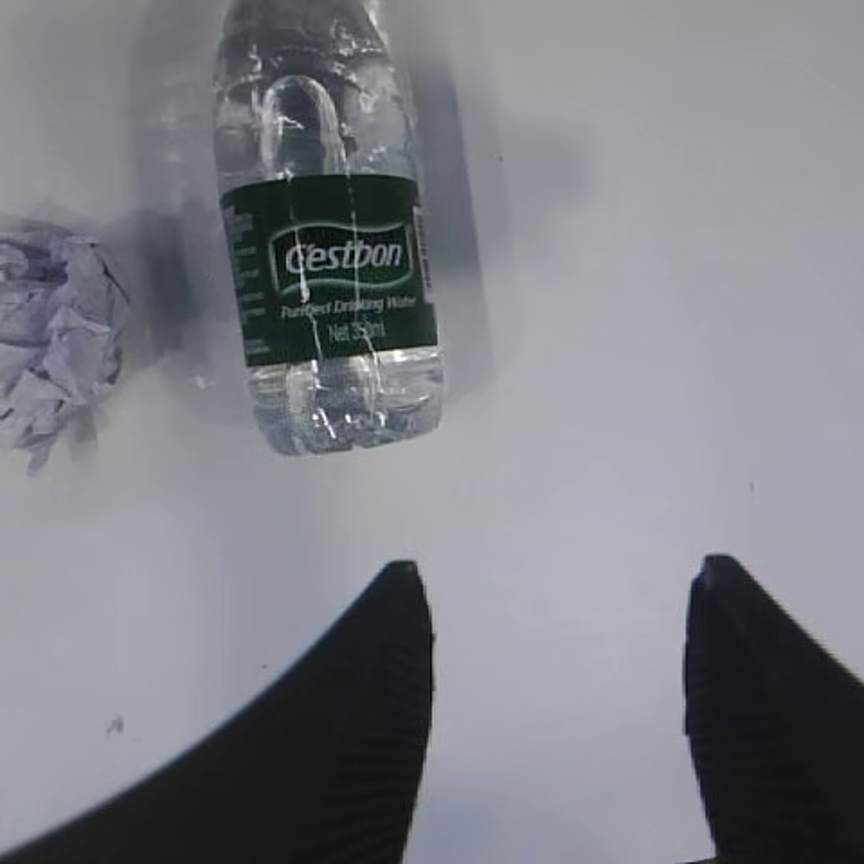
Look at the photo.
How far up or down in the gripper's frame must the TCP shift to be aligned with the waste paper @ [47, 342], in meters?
down: 0.021m
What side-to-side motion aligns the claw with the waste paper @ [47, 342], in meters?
left: 0.148m
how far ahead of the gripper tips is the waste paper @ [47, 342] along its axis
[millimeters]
about 153mm
